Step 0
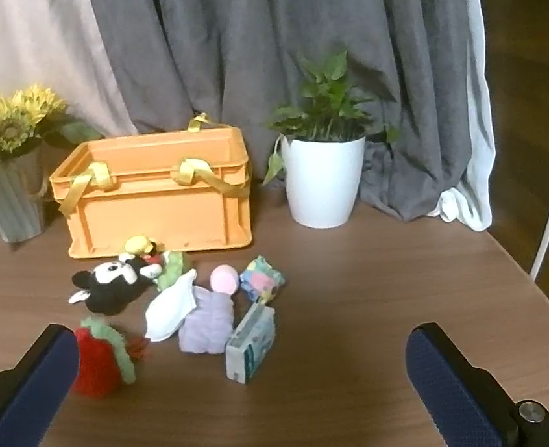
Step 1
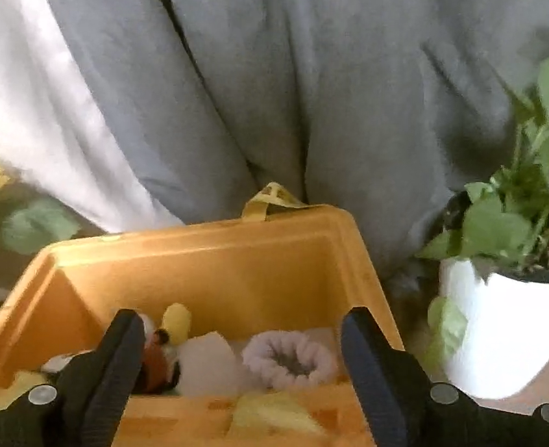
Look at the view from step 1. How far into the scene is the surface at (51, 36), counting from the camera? 0.343 metres
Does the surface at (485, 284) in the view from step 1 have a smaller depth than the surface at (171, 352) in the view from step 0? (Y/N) Y
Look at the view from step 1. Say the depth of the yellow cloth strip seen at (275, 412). 0.173 metres
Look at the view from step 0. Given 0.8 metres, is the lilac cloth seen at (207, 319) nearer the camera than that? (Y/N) Y
